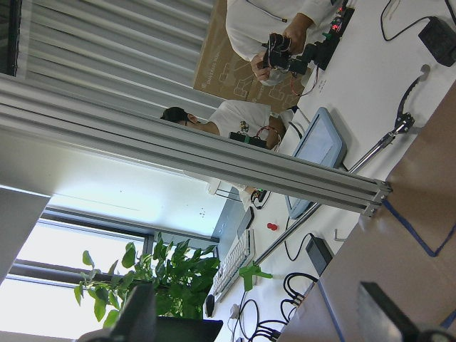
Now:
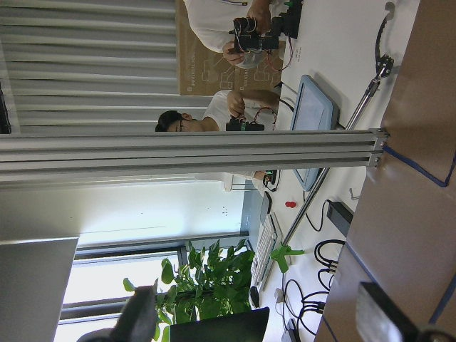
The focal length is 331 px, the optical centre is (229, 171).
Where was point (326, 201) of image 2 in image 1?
[309, 234]
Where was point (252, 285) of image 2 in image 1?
[210, 293]
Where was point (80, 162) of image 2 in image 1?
[88, 129]
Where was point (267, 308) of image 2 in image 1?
[221, 322]
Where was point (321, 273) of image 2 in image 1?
[284, 303]
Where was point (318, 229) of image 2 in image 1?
[292, 258]
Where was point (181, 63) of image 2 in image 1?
[203, 58]
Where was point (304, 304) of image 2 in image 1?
[258, 328]
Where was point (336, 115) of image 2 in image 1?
[342, 155]
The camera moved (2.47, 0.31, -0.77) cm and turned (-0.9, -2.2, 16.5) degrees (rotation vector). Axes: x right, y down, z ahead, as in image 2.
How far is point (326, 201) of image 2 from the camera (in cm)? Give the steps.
Match in image 1: (309, 234)
Lens distortion: small
With the camera's turn undone = (309, 234) rotated by (0.9, 2.2, -16.5) degrees = (336, 202)
Parallax in x = 336 - 326 = 10 px
Pixels from centre = 336 - 229 = 107 px
Depth = (focal length * move right - pixels from centre * move ahead) / parallax = (331 * 2.47 - 107 * (-0.77)) / 10 = (817.57 - (-82.39)) / 10 = 899.96 / 10 = 90.0 cm
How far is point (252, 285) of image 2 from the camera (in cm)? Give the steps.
Match in image 1: (210, 293)
Lens distortion: small
With the camera's turn undone = (210, 293) rotated by (0.9, 2.2, -16.5) degrees = (257, 286)
Parallax in x = 257 - 252 = 5 px, too small to triangulate
Depth by eye: about 165.1 cm
